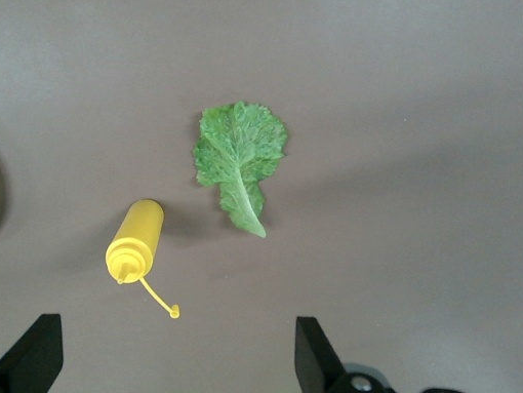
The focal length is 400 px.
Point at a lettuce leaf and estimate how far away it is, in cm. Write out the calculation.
Position in the image: (238, 157)
Edges: (225, 211), (249, 103)
Size in the image = √((249 − 225)² + (211 − 103)²) = 111 px
Real size ≈ 14.2 cm
Distance from the camera = focal length × real size ÷ size in the image = 400 × 14.2 ÷ 111 = 51.2 cm
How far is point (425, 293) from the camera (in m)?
0.577
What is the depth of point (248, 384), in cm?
61.5
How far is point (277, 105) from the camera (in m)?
0.500
